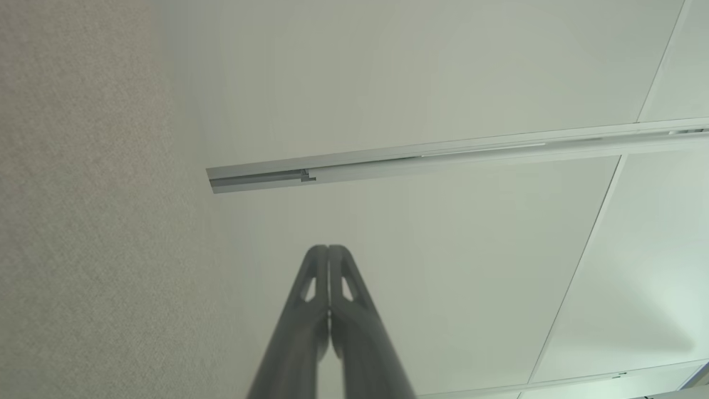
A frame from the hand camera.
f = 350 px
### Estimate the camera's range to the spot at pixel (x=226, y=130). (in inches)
Roughly 28.7 inches.

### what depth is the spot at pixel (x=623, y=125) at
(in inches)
It's about 32.6 inches away.

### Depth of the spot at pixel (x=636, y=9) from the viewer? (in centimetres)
It's roughly 70.0 centimetres from the lens.

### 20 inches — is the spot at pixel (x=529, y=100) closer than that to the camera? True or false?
False.

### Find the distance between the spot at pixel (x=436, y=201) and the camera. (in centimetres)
Around 88.3 centimetres.

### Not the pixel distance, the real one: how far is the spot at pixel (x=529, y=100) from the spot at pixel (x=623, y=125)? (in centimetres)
Somewhere around 25.0 centimetres.

